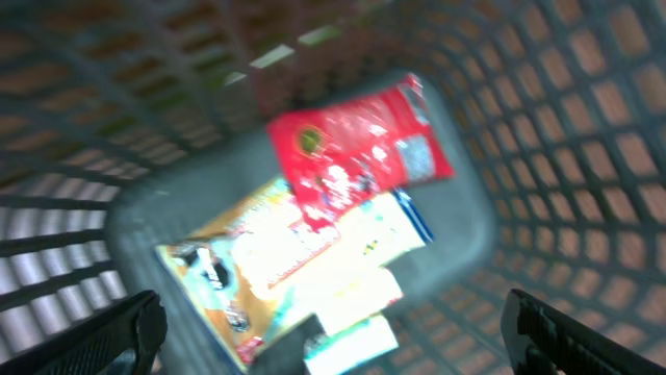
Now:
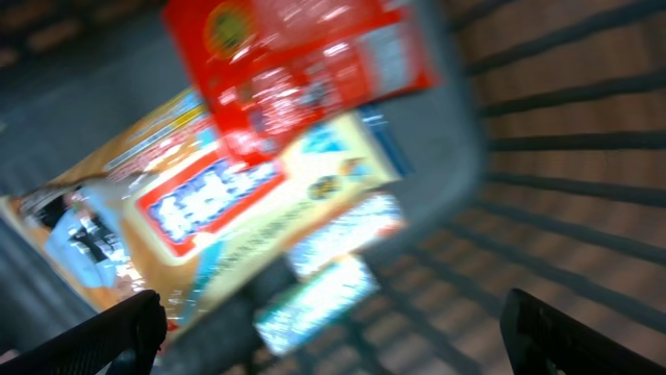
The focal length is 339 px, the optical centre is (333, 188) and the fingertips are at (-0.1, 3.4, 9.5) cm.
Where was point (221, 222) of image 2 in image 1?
[297, 269]
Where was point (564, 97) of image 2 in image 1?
[546, 189]
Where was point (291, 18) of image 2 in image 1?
[351, 131]
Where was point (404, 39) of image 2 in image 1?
[429, 143]
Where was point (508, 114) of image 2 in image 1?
[512, 198]
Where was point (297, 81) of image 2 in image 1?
[352, 173]
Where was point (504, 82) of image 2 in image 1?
[505, 176]
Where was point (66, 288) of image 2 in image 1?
[190, 307]
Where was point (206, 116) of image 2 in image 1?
[290, 195]
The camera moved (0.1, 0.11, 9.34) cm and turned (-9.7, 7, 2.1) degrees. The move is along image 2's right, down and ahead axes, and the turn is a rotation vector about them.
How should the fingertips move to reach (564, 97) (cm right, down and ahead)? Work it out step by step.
Same point in image 1: (546, 189)
Lens distortion: small
Corrected for the turn = (546, 189) rotated by (9.7, -7, -2.1) degrees = (494, 126)
Parallax in x = 494 − 564 = -70 px
Pixels from centre = 494 − 333 = 161 px
Depth = (focal length × move right − pixels from centre × move ahead) ÷ parallax = (339 × 0.1 − 161 × 9.34) ÷ (-70) = (33.9 − 1503.74) ÷ (-70) = -1469.84 ÷ (-70) = 21.0 cm
Right of the camera ≈ 14.5 cm
Down from the camera ≈ -5.7 cm
Offset = (right, down, depth) − fingertips = (14.5, -5.7, 21.0) − (-0.1, 3.4, 9.5) = (14.6, -9.1, 11.5) cm
Between the fingers? no
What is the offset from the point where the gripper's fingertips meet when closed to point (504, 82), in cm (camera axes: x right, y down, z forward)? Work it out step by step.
Same point in image 1: (505, 176)
Lens distortion: small
Corrected for the turn = (505, 176) rotated by (9.7, -7, -2.1) degrees = (457, 114)
Parallax in x = 457 − 504 = -47 px
Pixels from centre = 457 − 333 = 124 px
Depth = (focal length × move right − pixels from centre × move ahead) ÷ parallax = (339 × 0.1 − 124 × 9.34) ÷ (-47) = (33.9 − 1158.16) ÷ (-47) = -1124.26 ÷ (-47) = 23.9 cm
Right of the camera = (x − centre x) × depth ÷ focal length = (504 − 333) × 23.9 ÷ 339 = 12.1 cm
Down from the camera = (y − centre y) × depth ÷ focal length = (82 − 188) × 23.9 ÷ 339 = -7.5 cm
Offset = (right, down, depth) − fingertips = (12.1, -7.5, 23.9) − (-0.1, 3.4, 9.5) = (12.2, -10.9, 14.4) cm
Between the fingers? no
